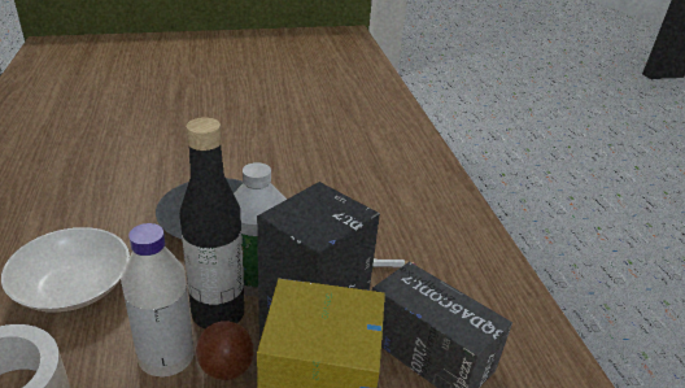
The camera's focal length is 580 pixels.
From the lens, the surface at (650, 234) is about 2116 mm away.
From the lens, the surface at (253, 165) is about 614 mm away.
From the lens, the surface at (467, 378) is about 541 mm away.
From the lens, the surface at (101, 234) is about 686 mm away.
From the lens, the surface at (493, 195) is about 2255 mm away.
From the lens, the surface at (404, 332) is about 577 mm away.
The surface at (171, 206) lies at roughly 771 mm from the camera.
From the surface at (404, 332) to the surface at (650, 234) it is 1820 mm.
